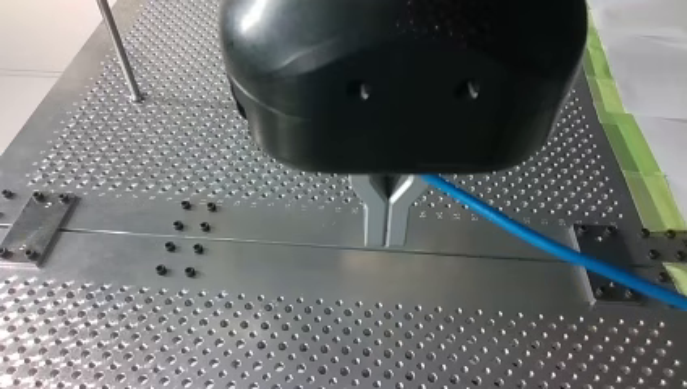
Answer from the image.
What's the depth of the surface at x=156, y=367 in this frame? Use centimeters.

Roughly 45 cm.

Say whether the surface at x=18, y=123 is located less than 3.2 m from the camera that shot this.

yes

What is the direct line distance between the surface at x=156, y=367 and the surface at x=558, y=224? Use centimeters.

About 45 cm.

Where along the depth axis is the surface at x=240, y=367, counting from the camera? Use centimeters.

The camera is 45 cm from the surface at x=240, y=367.

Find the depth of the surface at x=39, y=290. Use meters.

0.50 m, roughly.

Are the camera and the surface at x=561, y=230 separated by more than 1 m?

no

